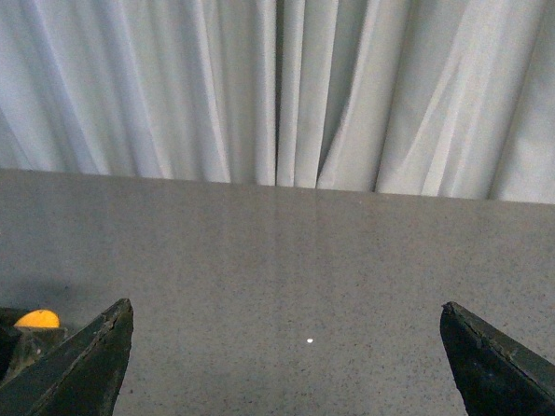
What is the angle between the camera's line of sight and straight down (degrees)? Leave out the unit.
60
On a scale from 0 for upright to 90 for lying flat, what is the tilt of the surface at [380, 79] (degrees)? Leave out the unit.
6
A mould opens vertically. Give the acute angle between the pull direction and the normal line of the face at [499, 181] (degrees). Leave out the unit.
84
